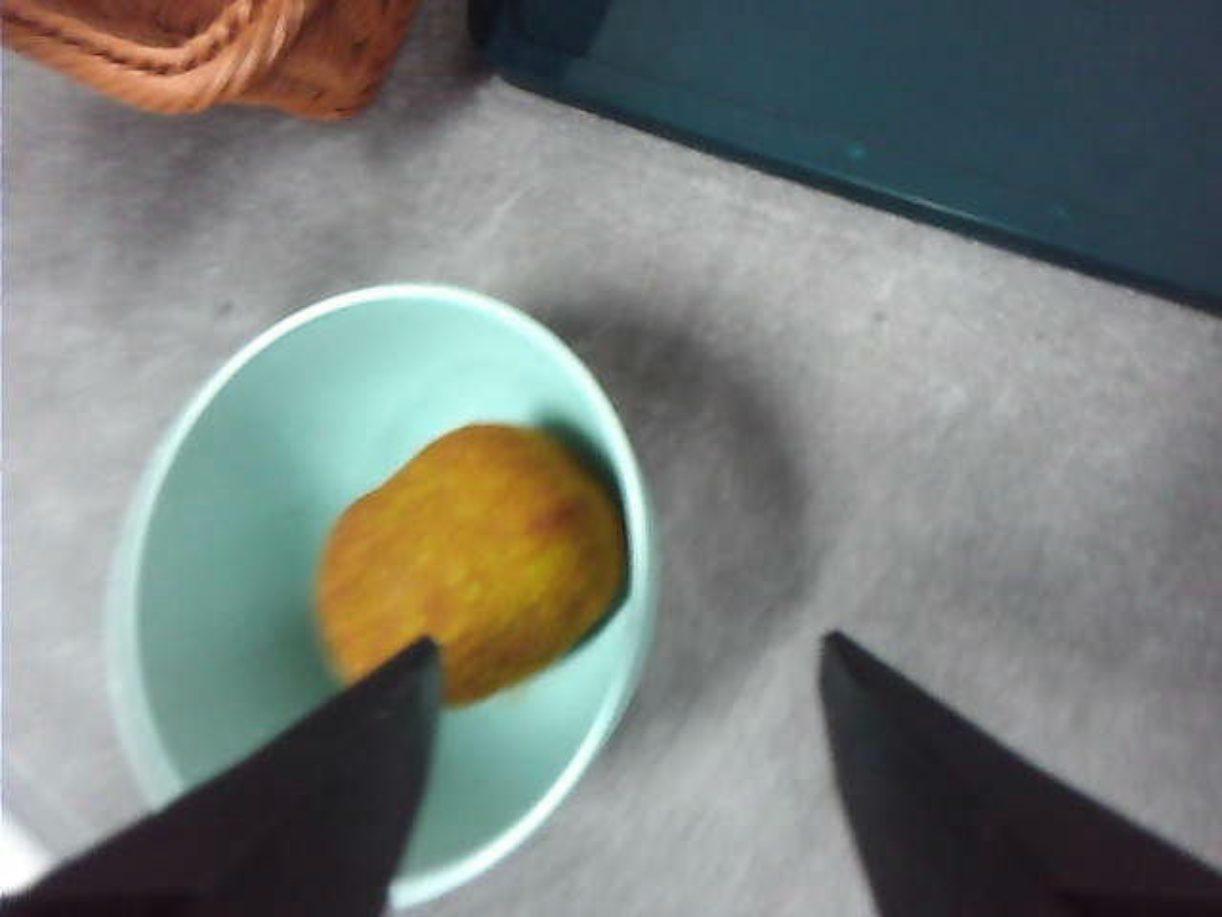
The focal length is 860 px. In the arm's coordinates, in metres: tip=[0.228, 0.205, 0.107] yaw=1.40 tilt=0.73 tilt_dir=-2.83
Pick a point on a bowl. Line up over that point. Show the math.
Bowl: at (212, 480)
Going straight down, the gripper lands at: (764, 674)
Gap right in the picture ≈ -0.112 m
Gap up in the picture ≈ 0.041 m
Picture right, in the arm's axes = (cos(yaw), sin(yaw)) = (cos(1.40), sin(1.40)) = (0.170, 0.985)
Picture up, in the arm's axes = (-sin(yaw), cos(yaw)) = (-0.985, 0.170)
Move = gap right · picture right + gap up · picture up = -0.112 · (0.170, 0.985) + 0.041 · (-0.985, 0.170) = (-0.059, -0.103) m
Target = tip + move = (0.228, 0.205) + (-0.059, -0.103) = (0.169, 0.102) m
Length of the move = √((-0.059)² + (-0.103)²) = 0.119 m
Lined up before the move (within 0.02 m)? 0.119 ≥ 0.02, so no
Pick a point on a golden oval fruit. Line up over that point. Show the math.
Golden oval fruit: at (474, 558)
Going straight down, the gripper lands at: (764, 674)
Gap right in the picture ≈ -0.048 m
Gap up in the picture ≈ 0.021 m
Picture right, in the arm's axes = (cos(yaw), sin(yaw)) = (cos(1.40), sin(1.40)) = (0.170, 0.985)
Picture up, in the arm's axes = (-sin(yaw), cos(yaw)) = (-0.985, 0.170)
Move = gap right · picture right + gap up · picture up = -0.048 · (0.170, 0.985) + 0.021 · (-0.985, 0.170) = (-0.029, -0.044) m
Target = tip + move = (0.228, 0.205) + (-0.029, -0.044) = (0.199, 0.161) m
Length of the move = √((-0.029)² + (-0.044)²) = 0.053 m
Lined up before the move (within 0.02 m)? 0.053 ≥ 0.02, so no
